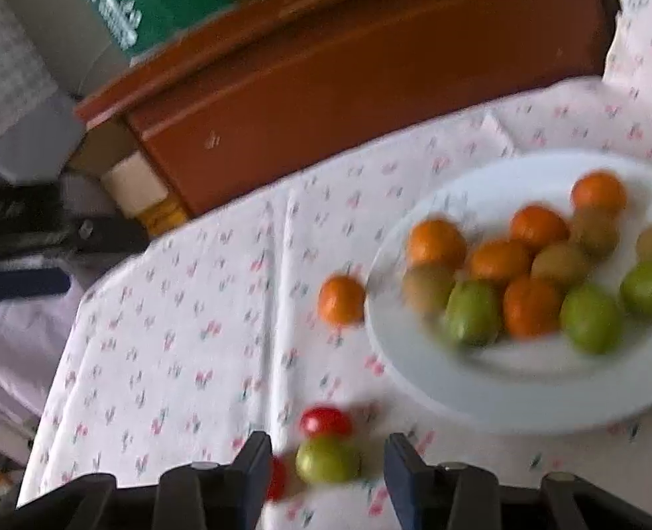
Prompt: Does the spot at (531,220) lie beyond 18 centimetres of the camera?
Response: Yep

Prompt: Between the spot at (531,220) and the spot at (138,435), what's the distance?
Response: 27.4 centimetres

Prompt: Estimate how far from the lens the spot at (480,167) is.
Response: 31.9 centimetres

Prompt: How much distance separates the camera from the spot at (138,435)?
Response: 29.6 centimetres

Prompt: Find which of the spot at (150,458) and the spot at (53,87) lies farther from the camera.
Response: The spot at (53,87)

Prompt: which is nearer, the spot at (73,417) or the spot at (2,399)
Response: The spot at (73,417)

